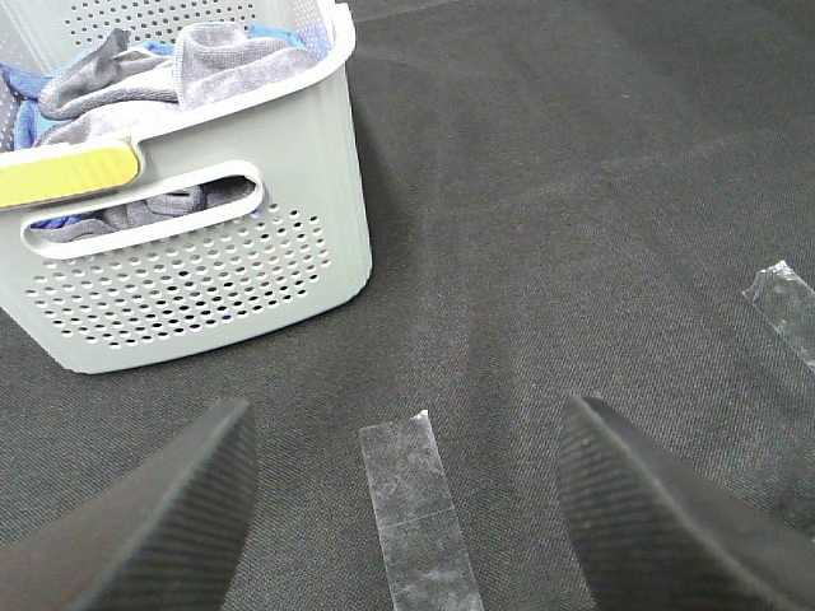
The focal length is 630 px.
Question: Please say which is closer to the gripper's fingertips: the perforated grey basket at 205,273 or the yellow strip at 64,178.
Answer: The yellow strip.

Question: Horizontal direction for moving the slate-grey towel at 205,65 to the yellow strip at 64,178? (left/right)
Answer: Left.

Question: Please state whether the yellow strip at 64,178 is down or up from the slate-grey towel at 205,65 in the image frame.
Answer: Down.

Question: Which way does the yellow strip at 64,178 need to move relative to the camera to reach the slate-grey towel at 205,65, farther or closer?
Answer: Farther.

